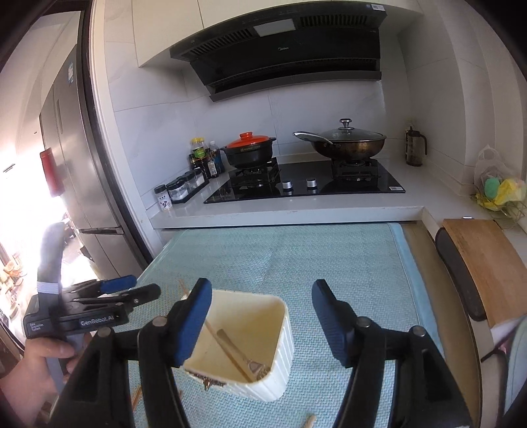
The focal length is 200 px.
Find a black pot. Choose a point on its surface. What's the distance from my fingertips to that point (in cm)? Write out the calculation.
Where the fingertips would meet: at (261, 283), depth ≈ 12.9 cm
Black pot: at (255, 155), depth ≈ 78.6 cm
Ahead = object depth − fingertip depth = 78.6 − 12.9 = 65.7 cm
Right of the fingertips ≈ -2.1 cm
Down from the fingertips ≈ -33.1 cm
Total distance = √(ahead² + right² + down²) = √(65.7² + (-2.1)² + (-33.1)²) = 73.6 cm
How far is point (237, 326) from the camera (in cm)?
29.3
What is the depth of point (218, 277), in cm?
49.4
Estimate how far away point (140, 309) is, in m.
0.426
